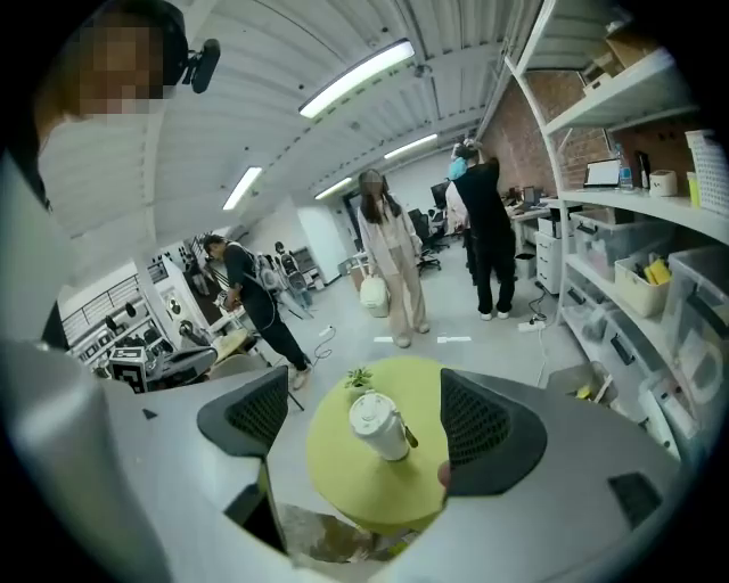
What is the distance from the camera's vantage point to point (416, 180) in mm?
4395

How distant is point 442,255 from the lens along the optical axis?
3.730 m

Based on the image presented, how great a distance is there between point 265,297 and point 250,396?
1572 mm

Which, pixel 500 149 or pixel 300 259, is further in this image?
pixel 300 259

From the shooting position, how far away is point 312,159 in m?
2.968

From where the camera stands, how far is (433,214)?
4.299 m

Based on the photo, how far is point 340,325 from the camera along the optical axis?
250.4 centimetres

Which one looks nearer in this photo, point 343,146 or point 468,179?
point 468,179

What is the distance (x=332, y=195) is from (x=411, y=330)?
17.568ft

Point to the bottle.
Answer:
[379, 425]

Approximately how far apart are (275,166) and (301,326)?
299.9cm

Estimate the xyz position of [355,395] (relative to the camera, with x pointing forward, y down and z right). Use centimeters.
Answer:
(51.5, 36.3, -2.8)

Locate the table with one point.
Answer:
(342,473)

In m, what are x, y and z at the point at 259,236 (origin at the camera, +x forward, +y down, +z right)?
(5.046, -1.669, -3.476)

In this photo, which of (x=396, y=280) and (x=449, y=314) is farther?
(x=449, y=314)

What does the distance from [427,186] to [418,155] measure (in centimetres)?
91.6

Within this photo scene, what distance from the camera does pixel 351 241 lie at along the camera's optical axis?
5998 mm

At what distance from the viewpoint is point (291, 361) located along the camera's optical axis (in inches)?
63.13

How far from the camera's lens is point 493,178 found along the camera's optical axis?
0.915 metres
